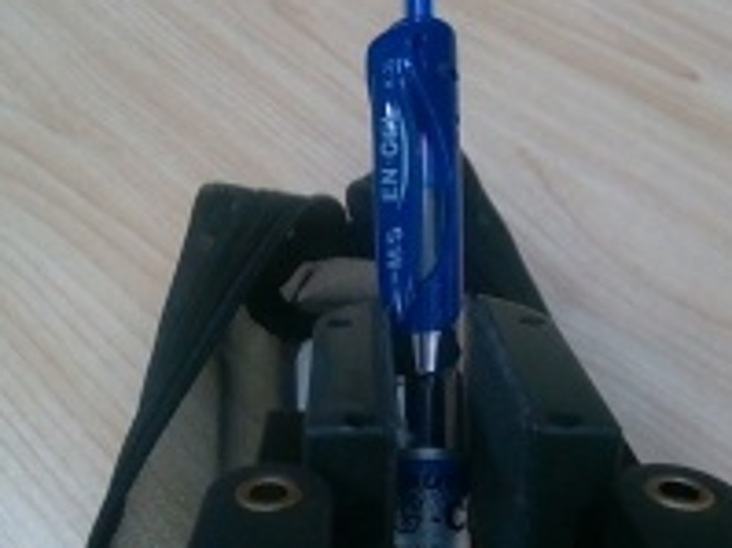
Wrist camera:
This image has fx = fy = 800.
Q: Looking at this photo, what's the depth of the blue pen @ (417, 185)?
A: 3.8 inches
Q: the camera and the black pencil case @ (204, 288) more than 16 inches apart? (yes/no)
A: no
Q: Can you tell how far pixel (45, 141) is from the camera?
A: 11.2 inches
Q: How far is pixel (31, 204) from me, looking through this camera?
A: 10.6 inches
Q: How far off is pixel (90, 112) from whoever took this picture?
A: 11.4 inches
Q: Compute the depth of pixel (689, 145) in camera coordinates.
A: 9.8 inches
Q: Depth reading at pixel (1, 244)?
A: 10.3 inches
Q: Range to pixel (535, 159)?
A: 10.0 inches
